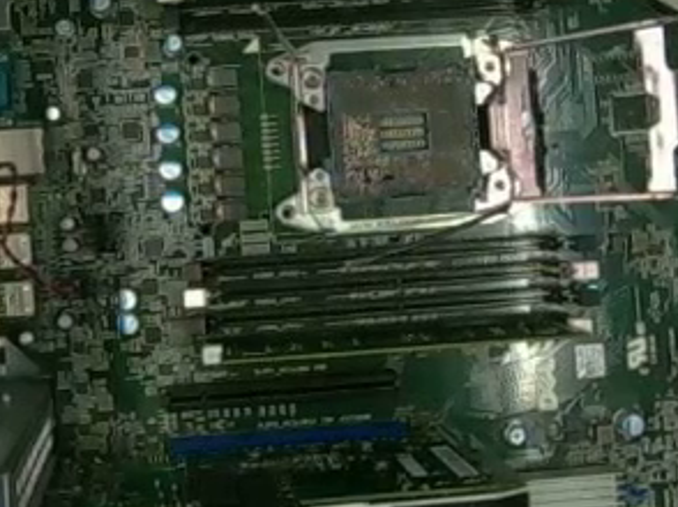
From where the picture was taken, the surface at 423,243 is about 14.6 in away.
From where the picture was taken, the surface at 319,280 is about 14.3 in away.
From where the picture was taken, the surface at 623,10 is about 15.0 in away.
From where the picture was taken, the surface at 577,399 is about 15.2 in away.
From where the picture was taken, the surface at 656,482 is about 15.6 in away.
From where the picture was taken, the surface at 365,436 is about 14.2 in away.
